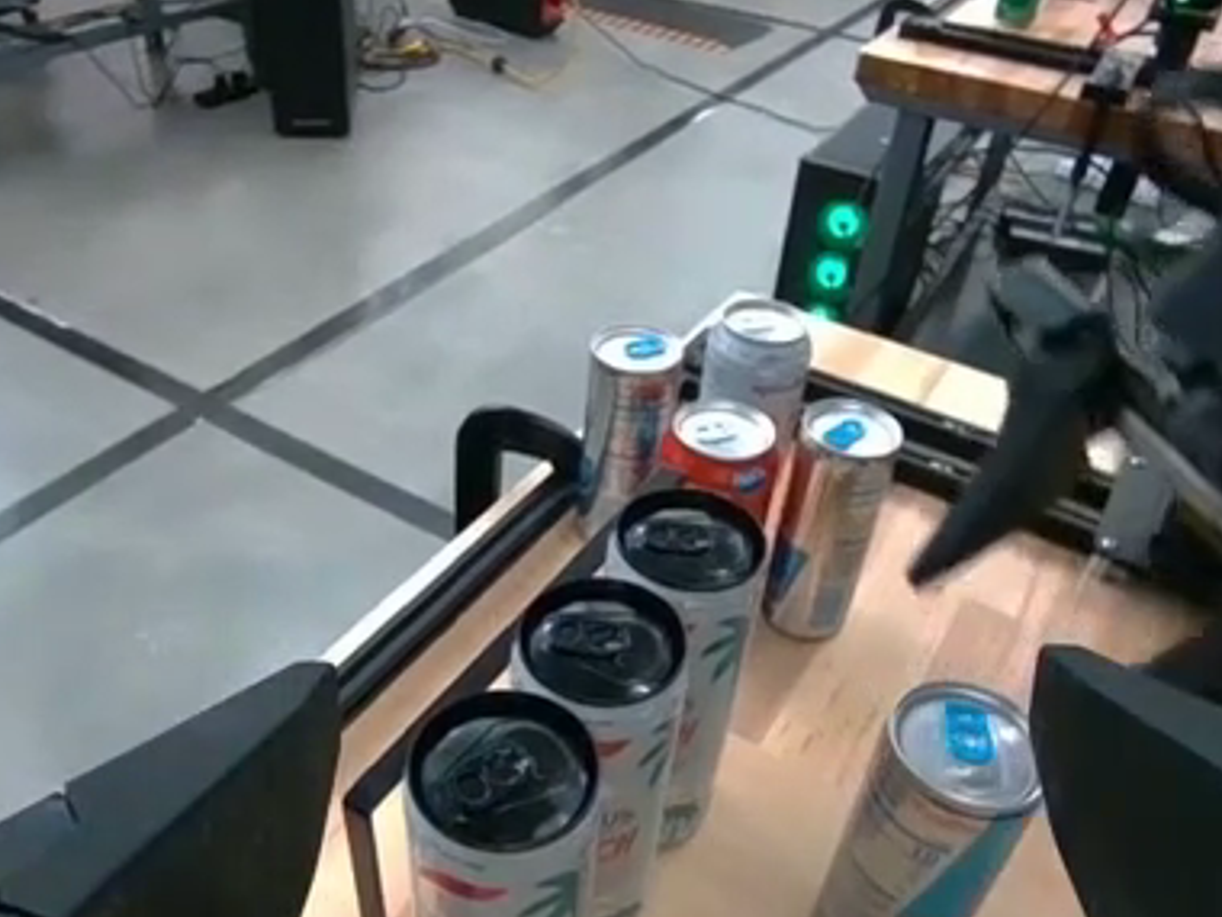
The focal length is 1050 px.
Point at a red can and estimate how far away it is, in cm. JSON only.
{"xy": [721, 455], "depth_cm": 53.9}
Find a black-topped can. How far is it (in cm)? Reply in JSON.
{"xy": [506, 777], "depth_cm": 29.2}
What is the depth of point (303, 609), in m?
1.79
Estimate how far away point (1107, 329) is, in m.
0.32
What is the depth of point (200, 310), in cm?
254.3
